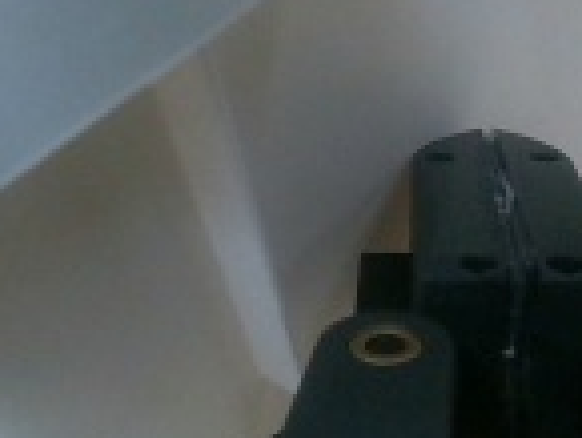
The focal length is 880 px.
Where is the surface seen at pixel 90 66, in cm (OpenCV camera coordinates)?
(-1.2, -1.0, 5.7)

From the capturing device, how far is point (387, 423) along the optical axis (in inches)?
2.51

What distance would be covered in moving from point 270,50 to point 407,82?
0.071ft

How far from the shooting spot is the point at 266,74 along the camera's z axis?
7.7cm

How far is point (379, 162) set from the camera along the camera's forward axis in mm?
95

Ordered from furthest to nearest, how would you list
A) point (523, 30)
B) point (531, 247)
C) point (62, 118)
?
1. point (523, 30)
2. point (531, 247)
3. point (62, 118)

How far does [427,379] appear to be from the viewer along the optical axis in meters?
0.068

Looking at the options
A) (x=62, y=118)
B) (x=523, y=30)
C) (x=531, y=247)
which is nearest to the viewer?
(x=62, y=118)

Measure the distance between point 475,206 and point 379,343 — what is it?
0.072 feet

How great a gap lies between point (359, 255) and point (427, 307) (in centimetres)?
1.9

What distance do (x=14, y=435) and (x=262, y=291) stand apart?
0.085 ft

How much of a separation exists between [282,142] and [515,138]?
3.6 centimetres

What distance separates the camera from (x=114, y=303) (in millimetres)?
78

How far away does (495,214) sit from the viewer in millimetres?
87

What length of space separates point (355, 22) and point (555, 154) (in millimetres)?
32

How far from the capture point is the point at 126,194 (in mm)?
73

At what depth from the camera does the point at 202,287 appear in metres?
0.086

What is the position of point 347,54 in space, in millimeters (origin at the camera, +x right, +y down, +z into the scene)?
(6, -16, 83)

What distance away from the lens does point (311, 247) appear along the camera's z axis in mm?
92

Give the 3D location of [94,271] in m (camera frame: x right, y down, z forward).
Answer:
(-0.016, 0.004, 0.075)

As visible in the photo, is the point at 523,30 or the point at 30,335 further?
the point at 523,30
